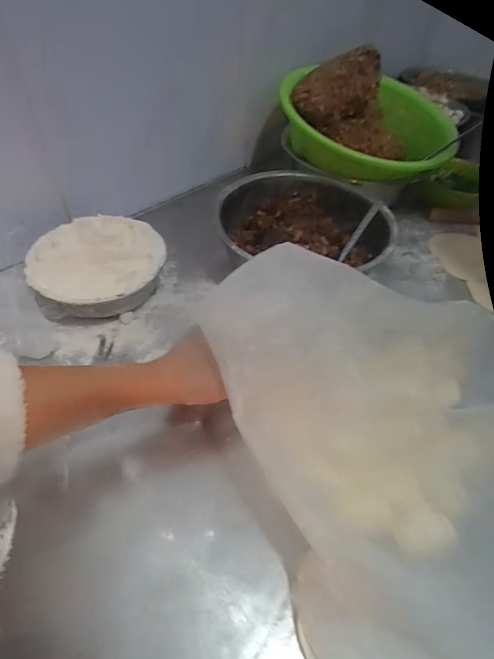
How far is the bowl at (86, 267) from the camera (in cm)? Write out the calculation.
Endpoints: (24, 264), (165, 264)
True size: about 19.2 cm
Size in the image = 165 - 24 = 141 px
Focal length: about 380 px
Distance from the camera = focal length * true size / size in the image = 380 * 19.2 / 141 = 51.7 cm
